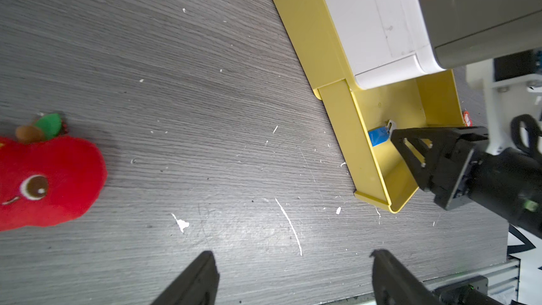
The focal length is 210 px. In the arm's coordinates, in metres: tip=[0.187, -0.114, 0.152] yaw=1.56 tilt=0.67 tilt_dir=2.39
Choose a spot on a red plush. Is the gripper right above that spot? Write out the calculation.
Red plush: at (44, 179)
Going straight down, the gripper lands at: (226, 196)
Gap right in the image ~ -0.119 m
Gap up in the image ~ 0.031 m
Image right, in the arm's axes = (cos(yaw), sin(yaw)) = (cos(1.56), sin(1.56)) = (0.011, 1.000)
Image up, in the arm's axes = (-sin(yaw), cos(yaw)) = (-1.000, 0.011)
Move = gap right * image right + gap up * image up = -0.119 * (0.011, 1.000) + 0.031 * (-1.000, 0.011) = (-0.032, -0.119) m
New position = tip + move = (0.187, -0.114) + (-0.032, -0.119) = (0.155, -0.233) m
Distance to move = sqrt((-0.032)**2 + (-0.119)**2) = 0.123 m
Lined up (within 0.02 m)? 0.123 >= 0.02, so no
